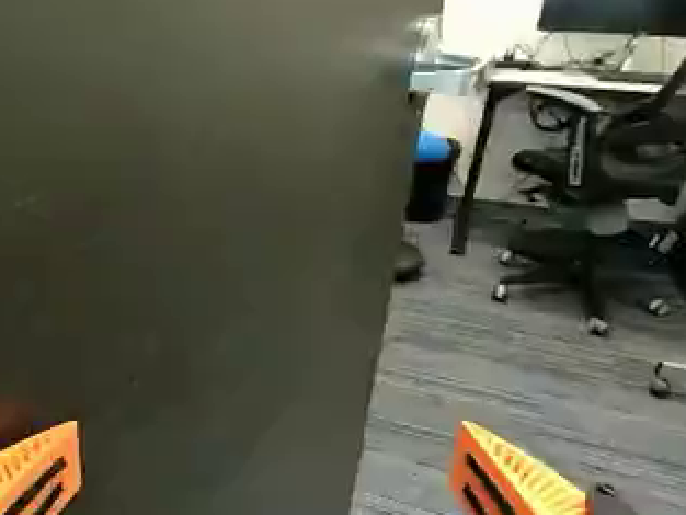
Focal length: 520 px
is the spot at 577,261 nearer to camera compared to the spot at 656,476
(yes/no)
No.
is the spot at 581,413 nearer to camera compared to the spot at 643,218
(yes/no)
Yes.
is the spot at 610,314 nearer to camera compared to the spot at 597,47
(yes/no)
Yes.
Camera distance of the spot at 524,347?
1.99 m.
